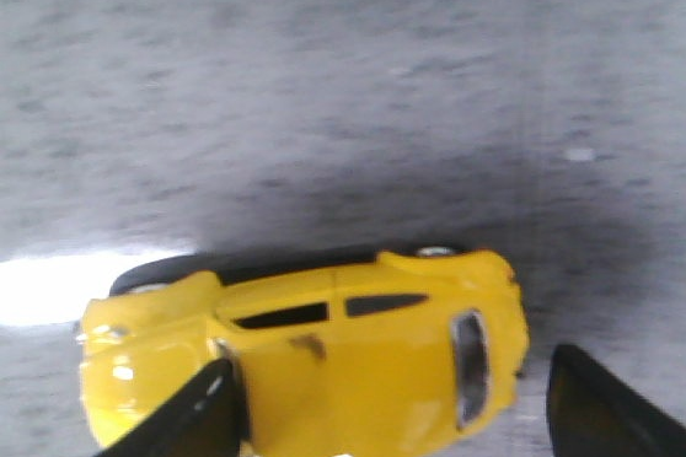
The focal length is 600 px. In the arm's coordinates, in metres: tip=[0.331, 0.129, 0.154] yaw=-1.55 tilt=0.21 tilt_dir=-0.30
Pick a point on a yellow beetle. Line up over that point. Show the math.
Yellow beetle: at (378, 361)
Going straight down, the gripper lands at: (405, 400)
Error right in the image ≈ -0.005 m
Error up in the image ≈ 0.008 m
Image right, in the arm's axes = (cos(yaw), sin(yaw)) = (cos(-1.55), sin(-1.55)) = (0.021, -1.000)
Image up, in the arm's axes = (-sin(yaw), cos(yaw)) = (1.000, 0.021)
Move = error right × image right + error up × image up = -0.005 × (0.021, -1.000) + 0.008 × (1.000, 0.021) = (0.008, 0.005) m
New position = tip + move = (0.331, 0.129) + (0.008, 0.005) = (0.339, 0.134) m
Distance to move = √(0.008² + 0.005²) = 0.009 m
Already lined up (within 0.02 m)? 0.009 < 0.02, so yes
